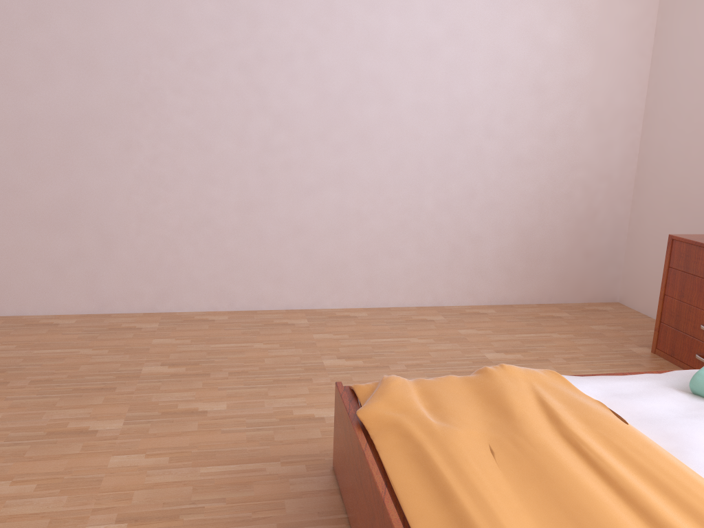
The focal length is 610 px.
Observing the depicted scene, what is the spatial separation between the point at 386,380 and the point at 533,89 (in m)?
2.47

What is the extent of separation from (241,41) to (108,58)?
692mm

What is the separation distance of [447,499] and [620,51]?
10.9ft

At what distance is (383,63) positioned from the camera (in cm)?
345

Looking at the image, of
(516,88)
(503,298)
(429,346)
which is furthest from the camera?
(503,298)

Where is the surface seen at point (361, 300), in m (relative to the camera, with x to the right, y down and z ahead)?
(0.06, 0.22, 3.74)

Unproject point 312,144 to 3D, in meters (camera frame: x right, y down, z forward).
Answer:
(-0.23, -0.68, 3.47)

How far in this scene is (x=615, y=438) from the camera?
60.6 inches

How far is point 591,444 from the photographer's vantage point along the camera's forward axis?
1.50 meters

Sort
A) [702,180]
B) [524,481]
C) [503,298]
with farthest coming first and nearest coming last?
1. [503,298]
2. [702,180]
3. [524,481]

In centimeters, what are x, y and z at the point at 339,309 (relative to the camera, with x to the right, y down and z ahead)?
(-7, 28, 370)

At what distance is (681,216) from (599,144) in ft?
2.17

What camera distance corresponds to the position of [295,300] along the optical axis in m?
3.66

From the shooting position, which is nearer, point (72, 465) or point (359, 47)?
point (72, 465)

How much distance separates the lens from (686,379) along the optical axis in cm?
201

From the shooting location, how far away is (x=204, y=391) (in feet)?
8.25

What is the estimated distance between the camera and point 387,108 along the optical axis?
3.51m

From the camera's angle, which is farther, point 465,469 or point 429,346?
point 429,346

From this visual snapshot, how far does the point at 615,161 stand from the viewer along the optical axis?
3.85 metres

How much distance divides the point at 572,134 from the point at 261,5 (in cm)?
200

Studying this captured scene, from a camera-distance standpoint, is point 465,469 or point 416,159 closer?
point 465,469

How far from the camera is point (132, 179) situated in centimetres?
333

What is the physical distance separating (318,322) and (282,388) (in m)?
0.90
